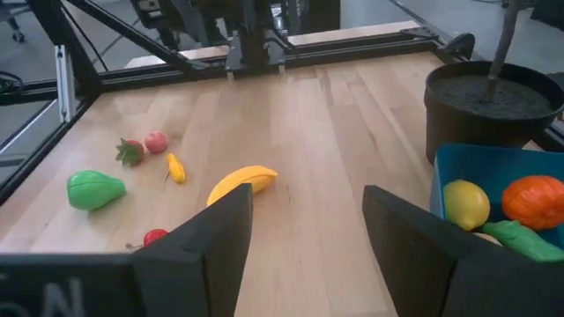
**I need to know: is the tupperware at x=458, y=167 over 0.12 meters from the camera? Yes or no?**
Yes

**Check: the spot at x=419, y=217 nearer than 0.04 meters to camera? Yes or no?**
No

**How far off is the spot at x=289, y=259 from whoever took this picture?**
0.281 meters

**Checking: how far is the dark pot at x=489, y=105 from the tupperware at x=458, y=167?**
0.072 meters

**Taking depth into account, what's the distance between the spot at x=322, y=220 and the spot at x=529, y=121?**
0.211 meters

